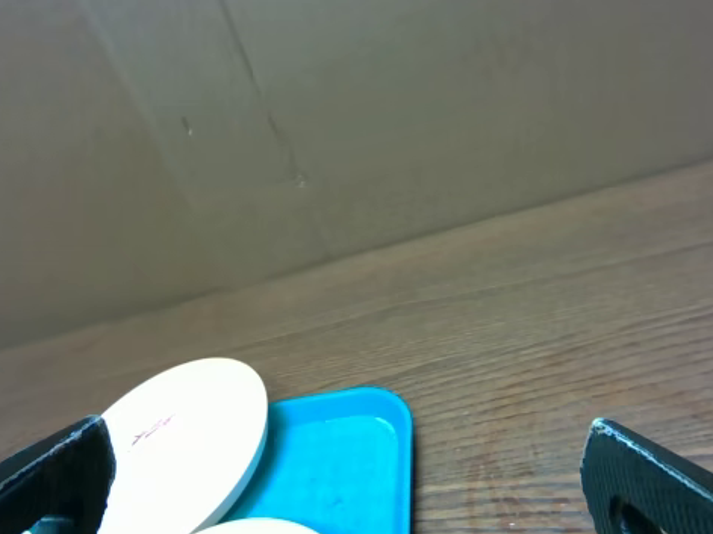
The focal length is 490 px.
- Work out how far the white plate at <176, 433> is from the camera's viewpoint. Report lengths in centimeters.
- 41 centimeters
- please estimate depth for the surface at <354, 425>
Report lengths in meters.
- 0.37 meters
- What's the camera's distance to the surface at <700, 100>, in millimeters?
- 511 millimeters
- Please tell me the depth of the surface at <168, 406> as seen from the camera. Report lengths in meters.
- 0.43 meters
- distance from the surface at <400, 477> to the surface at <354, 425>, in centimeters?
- 7 centimeters
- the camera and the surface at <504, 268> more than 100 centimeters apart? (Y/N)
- N
